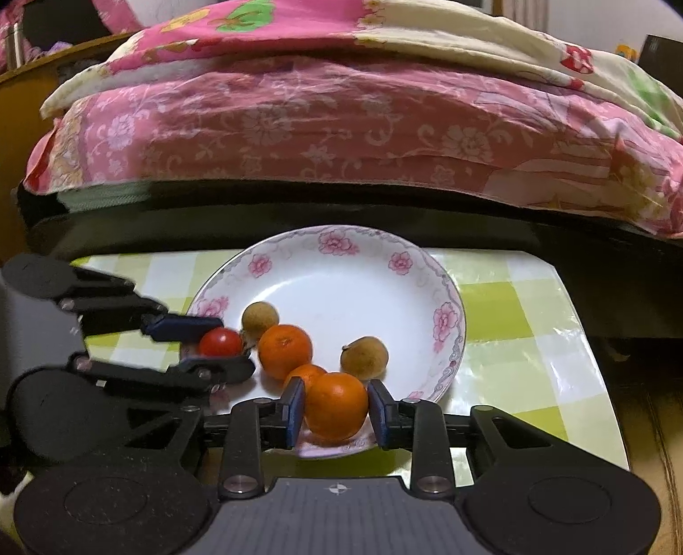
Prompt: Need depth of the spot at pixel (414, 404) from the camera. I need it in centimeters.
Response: 9.5 centimeters from the camera.

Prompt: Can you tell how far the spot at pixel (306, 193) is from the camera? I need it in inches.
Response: Depth: 10.9 inches.

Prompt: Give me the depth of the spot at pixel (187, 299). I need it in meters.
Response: Around 0.263 meters.

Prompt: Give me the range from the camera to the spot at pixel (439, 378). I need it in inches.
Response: I'd estimate 6.5 inches.

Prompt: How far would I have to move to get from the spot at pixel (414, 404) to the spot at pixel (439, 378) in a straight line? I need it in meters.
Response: My estimate is 0.077 meters.

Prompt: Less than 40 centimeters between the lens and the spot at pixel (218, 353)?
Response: yes

